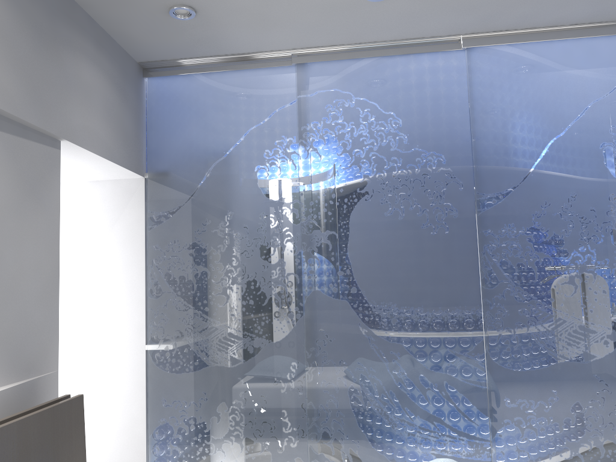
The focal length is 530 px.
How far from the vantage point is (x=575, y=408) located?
303 cm

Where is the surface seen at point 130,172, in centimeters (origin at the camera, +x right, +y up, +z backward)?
(-113, 37, -339)

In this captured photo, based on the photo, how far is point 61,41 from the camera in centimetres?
259

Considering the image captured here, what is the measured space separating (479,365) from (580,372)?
1.82 feet

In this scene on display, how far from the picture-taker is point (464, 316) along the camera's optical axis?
3.18 m

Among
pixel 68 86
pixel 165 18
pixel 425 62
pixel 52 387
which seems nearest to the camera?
pixel 52 387

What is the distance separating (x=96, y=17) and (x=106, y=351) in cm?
204

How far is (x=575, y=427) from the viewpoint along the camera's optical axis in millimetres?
3025

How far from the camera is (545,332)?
3091 mm

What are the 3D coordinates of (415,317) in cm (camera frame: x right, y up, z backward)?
(65, -52, -321)

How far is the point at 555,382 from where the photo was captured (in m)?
3.06

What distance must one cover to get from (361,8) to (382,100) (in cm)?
62

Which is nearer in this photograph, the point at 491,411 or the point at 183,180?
the point at 491,411

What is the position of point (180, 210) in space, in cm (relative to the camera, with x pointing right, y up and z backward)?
(-83, 13, -348)

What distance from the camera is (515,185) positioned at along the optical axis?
10.5 feet

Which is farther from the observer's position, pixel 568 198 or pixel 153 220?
pixel 153 220

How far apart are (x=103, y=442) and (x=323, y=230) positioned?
196cm

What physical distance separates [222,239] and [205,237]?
0.38 ft

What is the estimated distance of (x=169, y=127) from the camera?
11.6 feet

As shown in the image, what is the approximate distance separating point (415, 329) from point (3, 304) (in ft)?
7.13

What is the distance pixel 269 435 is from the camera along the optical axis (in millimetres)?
3281

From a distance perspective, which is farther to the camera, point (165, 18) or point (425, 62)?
point (425, 62)

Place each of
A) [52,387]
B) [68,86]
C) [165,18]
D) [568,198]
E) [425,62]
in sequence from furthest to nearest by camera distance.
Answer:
[425,62] → [568,198] → [165,18] → [68,86] → [52,387]
